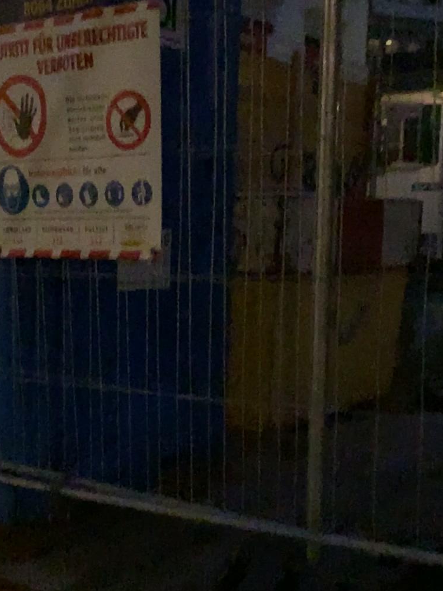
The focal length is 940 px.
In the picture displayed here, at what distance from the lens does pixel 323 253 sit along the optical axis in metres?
2.11

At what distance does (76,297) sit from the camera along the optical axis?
8.91ft

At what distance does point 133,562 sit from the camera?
8.85 feet

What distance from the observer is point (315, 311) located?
2109 mm

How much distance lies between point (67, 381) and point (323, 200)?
1.00 metres

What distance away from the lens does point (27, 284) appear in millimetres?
2734

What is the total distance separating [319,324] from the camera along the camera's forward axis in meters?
2.11

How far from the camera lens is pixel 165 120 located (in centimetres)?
337

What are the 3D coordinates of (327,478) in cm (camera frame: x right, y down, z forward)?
(25, 42, 216)

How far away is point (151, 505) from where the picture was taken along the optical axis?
7.58ft

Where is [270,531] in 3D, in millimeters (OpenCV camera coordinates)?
(117, 555, 2181)

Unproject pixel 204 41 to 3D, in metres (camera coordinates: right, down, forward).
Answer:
(-0.06, -0.90, 3.43)

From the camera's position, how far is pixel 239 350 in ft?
7.34

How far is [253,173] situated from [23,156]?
0.73 meters

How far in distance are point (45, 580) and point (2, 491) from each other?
40cm
